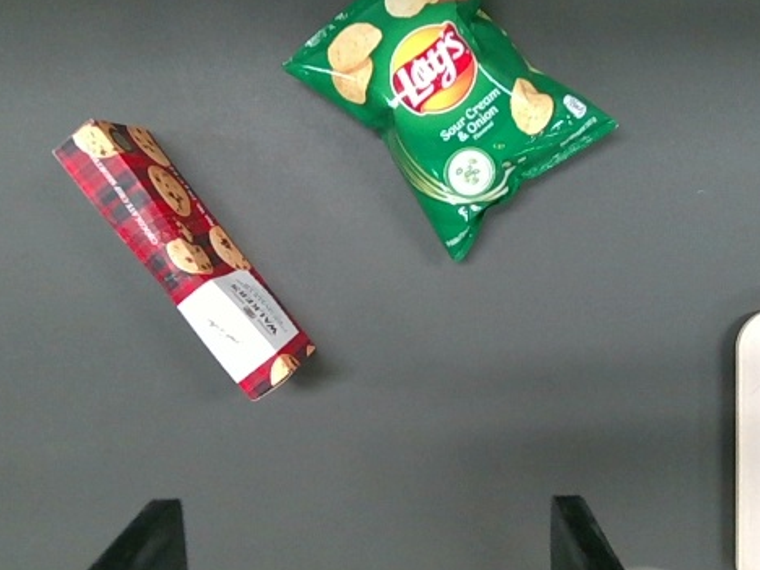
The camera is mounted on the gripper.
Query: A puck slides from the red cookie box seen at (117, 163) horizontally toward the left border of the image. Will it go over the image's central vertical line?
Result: no
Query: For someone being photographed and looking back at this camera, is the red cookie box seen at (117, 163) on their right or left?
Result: right
